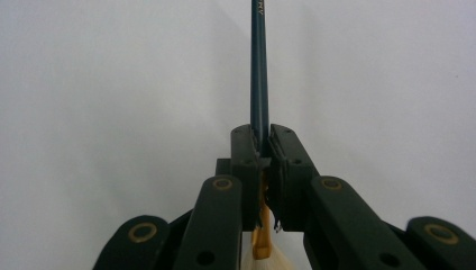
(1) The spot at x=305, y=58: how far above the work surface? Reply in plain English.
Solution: It's 0.0 cm up.
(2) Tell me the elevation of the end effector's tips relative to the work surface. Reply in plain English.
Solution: The tips are 3.8 cm up.
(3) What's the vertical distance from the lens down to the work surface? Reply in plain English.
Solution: It's 15.0 cm up.
